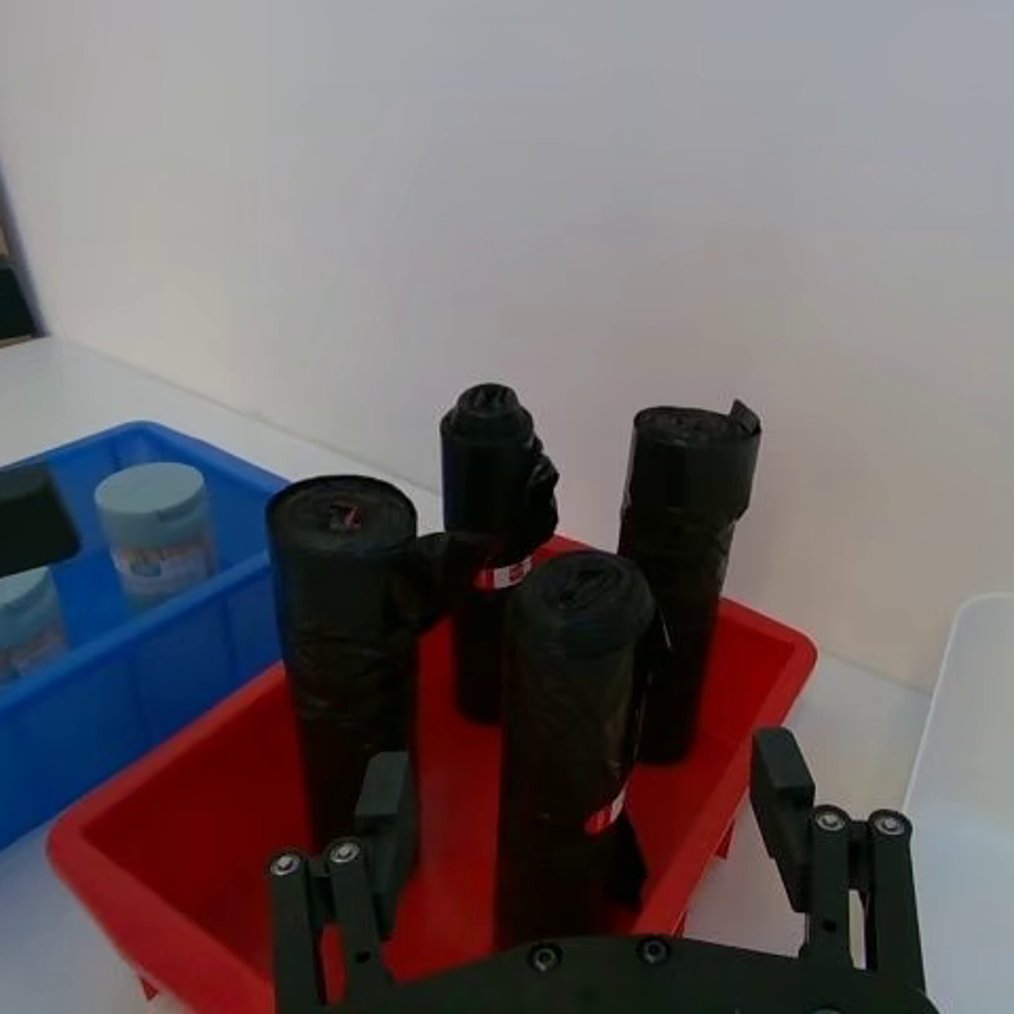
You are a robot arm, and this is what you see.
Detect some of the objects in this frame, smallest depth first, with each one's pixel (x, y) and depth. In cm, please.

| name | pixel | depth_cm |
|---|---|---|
| black garbage bag roll | [586, 634] | 21.0 |
| black garbage bag roll | [355, 588] | 23.9 |
| red plastic tray | [170, 856] | 28.8 |
| black garbage bag roll | [691, 470] | 30.2 |
| black garbage bag roll | [499, 482] | 32.4 |
| light blue jar | [155, 518] | 38.9 |

